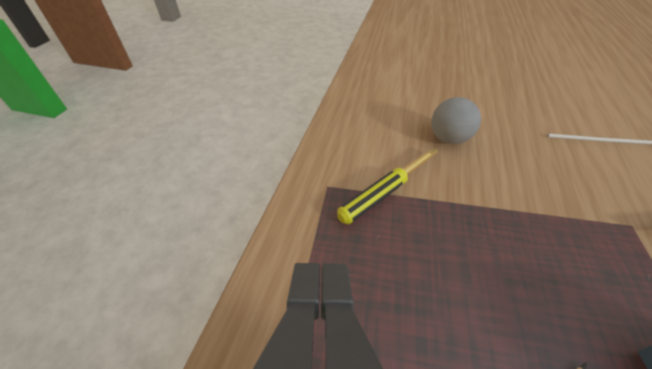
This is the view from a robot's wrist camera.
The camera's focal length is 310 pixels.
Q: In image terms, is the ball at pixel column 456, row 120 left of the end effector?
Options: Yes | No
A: No
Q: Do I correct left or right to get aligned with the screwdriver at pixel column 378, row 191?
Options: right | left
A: right
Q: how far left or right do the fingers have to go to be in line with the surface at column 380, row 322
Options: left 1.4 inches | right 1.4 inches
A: right 1.4 inches
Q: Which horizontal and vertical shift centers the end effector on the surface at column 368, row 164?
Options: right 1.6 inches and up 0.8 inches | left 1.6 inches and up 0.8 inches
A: right 1.6 inches and up 0.8 inches
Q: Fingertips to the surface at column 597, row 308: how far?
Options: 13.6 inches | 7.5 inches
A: 7.5 inches
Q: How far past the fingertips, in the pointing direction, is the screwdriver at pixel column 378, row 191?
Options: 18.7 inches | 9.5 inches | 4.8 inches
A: 4.8 inches
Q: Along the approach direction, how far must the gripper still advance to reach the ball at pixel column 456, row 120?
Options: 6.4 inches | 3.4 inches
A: 6.4 inches
